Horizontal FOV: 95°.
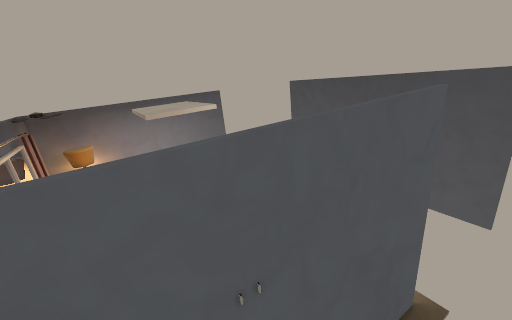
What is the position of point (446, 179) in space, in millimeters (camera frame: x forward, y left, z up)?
(4479, -3618, -370)

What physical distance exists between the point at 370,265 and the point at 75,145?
5.484m

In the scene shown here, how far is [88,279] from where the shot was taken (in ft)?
2.846

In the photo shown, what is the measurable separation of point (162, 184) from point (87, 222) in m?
0.273

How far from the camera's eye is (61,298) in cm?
83.4

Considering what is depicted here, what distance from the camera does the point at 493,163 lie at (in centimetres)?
385.4

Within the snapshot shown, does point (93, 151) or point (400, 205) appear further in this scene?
point (93, 151)

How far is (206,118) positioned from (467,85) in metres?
5.243

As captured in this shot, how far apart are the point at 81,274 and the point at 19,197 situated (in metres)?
0.342

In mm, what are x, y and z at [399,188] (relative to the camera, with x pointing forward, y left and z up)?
(2065, -1257, -250)

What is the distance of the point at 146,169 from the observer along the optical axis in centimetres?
88.9

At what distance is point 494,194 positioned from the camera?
3.947 meters

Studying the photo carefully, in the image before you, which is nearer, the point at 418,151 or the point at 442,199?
the point at 418,151

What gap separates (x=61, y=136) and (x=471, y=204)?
7.780 m

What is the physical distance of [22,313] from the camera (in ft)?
2.565

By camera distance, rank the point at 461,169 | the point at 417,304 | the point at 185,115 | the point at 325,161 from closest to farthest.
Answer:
the point at 325,161 → the point at 417,304 → the point at 461,169 → the point at 185,115

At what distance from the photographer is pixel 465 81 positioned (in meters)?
3.877

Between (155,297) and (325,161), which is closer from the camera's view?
(155,297)

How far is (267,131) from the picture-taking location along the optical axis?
45.41 inches

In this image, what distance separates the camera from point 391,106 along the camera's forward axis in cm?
169.8

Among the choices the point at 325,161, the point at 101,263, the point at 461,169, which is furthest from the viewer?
the point at 461,169

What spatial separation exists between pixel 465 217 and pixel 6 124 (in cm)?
781.4

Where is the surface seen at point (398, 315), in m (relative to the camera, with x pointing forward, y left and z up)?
(2.815, -1.701, -1.856)
